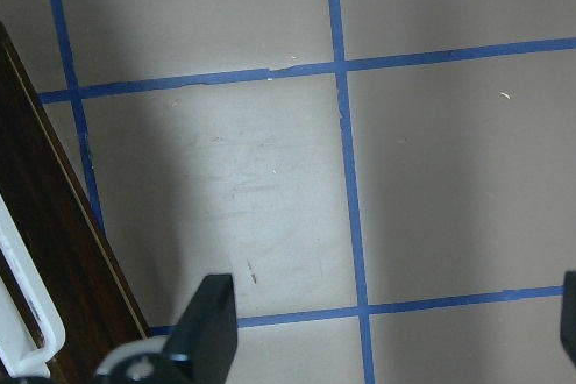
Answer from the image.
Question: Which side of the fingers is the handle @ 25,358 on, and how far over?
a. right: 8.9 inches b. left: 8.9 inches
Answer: b

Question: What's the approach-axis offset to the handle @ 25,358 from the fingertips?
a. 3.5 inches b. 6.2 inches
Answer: b

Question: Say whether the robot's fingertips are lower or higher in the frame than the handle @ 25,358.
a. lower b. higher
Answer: b

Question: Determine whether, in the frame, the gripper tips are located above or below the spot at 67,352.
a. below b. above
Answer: b

